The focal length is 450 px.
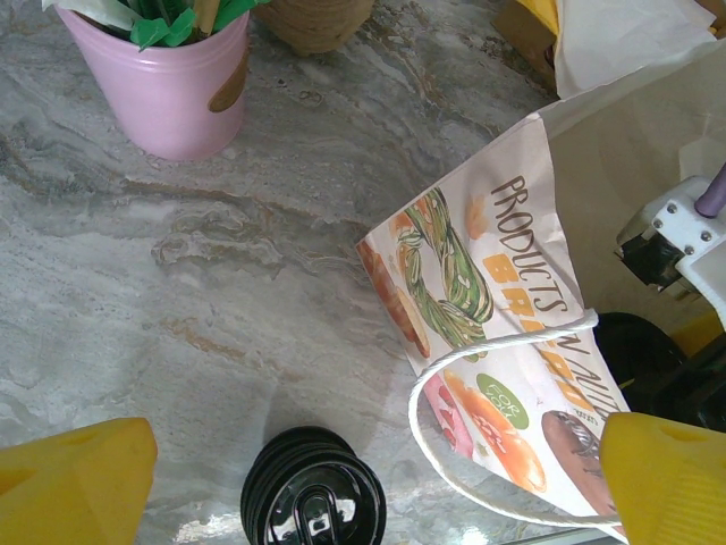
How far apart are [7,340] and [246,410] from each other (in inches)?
7.22

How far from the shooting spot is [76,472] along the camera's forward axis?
7.1cm

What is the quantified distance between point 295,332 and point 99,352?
15.2 cm

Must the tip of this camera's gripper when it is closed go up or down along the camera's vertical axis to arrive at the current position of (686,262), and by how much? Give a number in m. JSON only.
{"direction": "up", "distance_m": 0.039}

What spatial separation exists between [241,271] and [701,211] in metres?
0.317

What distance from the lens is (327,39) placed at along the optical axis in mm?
368

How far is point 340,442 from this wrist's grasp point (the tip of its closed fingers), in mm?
282

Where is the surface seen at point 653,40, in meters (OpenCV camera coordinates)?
(0.316, -0.257, 0.487)

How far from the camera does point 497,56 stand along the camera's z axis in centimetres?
48.3

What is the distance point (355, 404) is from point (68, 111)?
0.340 metres

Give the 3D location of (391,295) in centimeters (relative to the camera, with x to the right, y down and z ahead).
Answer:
(1.9, 1.9, 37.2)

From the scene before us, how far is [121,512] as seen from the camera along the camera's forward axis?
8.3 cm

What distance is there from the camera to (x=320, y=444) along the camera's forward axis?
31.8 centimetres

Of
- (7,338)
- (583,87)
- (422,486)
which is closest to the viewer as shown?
(7,338)

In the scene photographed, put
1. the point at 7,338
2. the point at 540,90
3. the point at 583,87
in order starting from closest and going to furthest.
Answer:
the point at 7,338
the point at 583,87
the point at 540,90

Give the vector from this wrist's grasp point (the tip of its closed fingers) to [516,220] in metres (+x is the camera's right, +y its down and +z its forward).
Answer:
(0.054, -0.055, 0.074)

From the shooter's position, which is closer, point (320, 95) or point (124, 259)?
point (124, 259)

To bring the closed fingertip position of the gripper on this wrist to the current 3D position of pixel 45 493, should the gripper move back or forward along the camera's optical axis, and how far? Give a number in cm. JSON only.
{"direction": "back", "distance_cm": 2.8}

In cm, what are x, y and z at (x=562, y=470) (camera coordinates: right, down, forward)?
(10.6, 10.8, 24.2)

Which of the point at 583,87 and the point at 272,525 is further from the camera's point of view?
the point at 583,87

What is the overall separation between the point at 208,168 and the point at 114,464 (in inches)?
13.36

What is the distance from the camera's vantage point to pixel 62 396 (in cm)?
33.1

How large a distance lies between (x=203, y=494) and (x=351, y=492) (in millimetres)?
126

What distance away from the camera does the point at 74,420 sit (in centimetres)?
33.2

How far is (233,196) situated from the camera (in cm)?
38.5

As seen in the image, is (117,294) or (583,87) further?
(583,87)

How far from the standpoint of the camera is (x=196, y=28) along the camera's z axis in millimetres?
236
